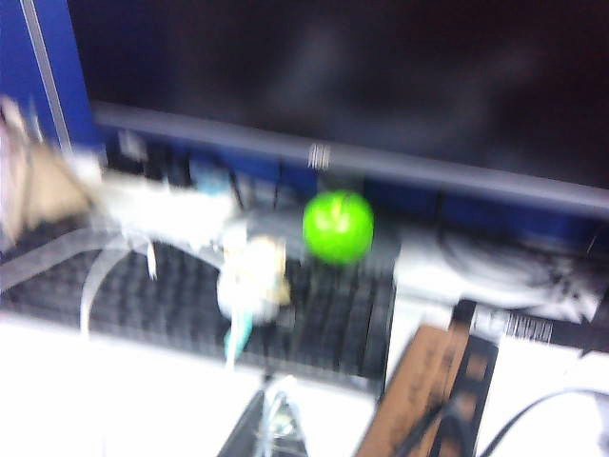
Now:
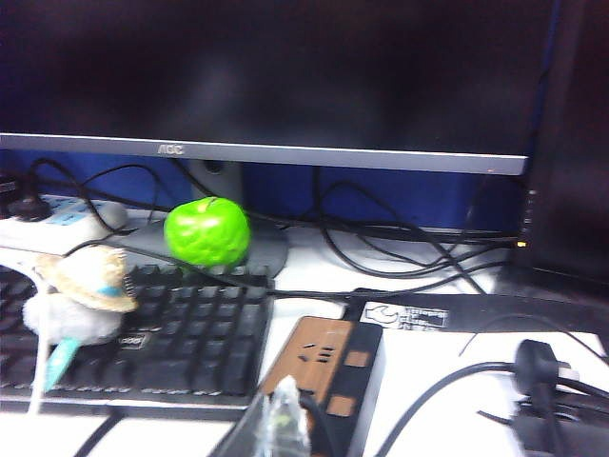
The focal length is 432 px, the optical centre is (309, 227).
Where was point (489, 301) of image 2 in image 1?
[594, 327]
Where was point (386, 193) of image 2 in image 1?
[497, 203]
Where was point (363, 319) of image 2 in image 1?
[472, 331]
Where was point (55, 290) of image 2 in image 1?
[239, 281]
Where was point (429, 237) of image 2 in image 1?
[539, 255]
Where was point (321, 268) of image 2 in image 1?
[430, 271]
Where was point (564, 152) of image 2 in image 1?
out of view
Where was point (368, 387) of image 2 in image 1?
[486, 398]
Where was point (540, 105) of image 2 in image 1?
out of view
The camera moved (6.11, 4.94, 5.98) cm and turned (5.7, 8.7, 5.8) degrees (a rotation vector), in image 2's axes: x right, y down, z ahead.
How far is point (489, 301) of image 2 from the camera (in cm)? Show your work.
In image 1: (594, 327)
Lens distortion: small
With the camera's turn undone = (594, 327) rotated by (-5.7, -8.7, -5.8) degrees = (523, 338)
Disparity in y = 338 - 301 = 37 px
Pixels from centre = 338 - 227 = 111 px
Depth = (focal length * move down - pixels from centre * move ahead) / disparity = (432 * 4.94 - 111 * 5.98) / 37 = (2134.08 - 663.78) / 37 = 1470.3 / 37 = 39.7 cm
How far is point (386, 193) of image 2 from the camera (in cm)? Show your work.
In image 1: (497, 203)
Lens distortion: small
With the camera's turn undone = (497, 203) rotated by (-5.7, -8.7, -5.8) degrees = (422, 231)
Disparity in y = 231 - 193 = 38 px
Pixels from centre = 231 - 227 = 4 px
Depth = (focal length * move down - pixels from centre * move ahead) / disparity = (432 * 4.94 - 4 * 5.98) / 38 = (2134.08 - 23.92) / 38 = 2110.16 / 38 = 55.5 cm
